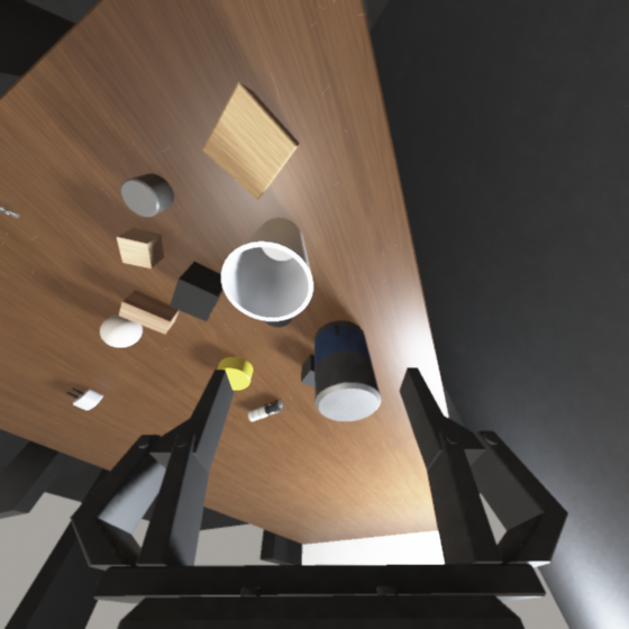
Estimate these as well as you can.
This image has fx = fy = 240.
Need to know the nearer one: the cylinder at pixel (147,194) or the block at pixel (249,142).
the block
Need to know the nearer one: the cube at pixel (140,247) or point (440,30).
the cube at pixel (140,247)
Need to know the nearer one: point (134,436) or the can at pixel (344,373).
the can at pixel (344,373)
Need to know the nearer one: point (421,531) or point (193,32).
point (193,32)
